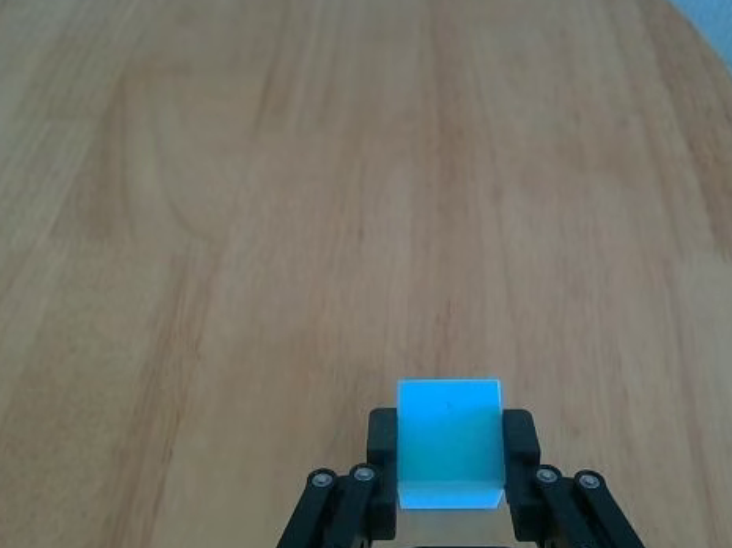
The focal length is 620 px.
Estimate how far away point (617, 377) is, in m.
0.21
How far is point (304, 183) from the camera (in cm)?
26.9
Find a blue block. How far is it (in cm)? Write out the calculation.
Position in the image: (449, 416)
Opposite edges: (451, 380), (451, 507)
Apparent span = 507 − 380 = 127 px
Actual span ≈ 3.4 cm
Distance from the camera = focal length × actual span ÷ apparent span = 620 × 3.4 ÷ 127 = 16.6 cm
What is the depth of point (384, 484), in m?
0.14
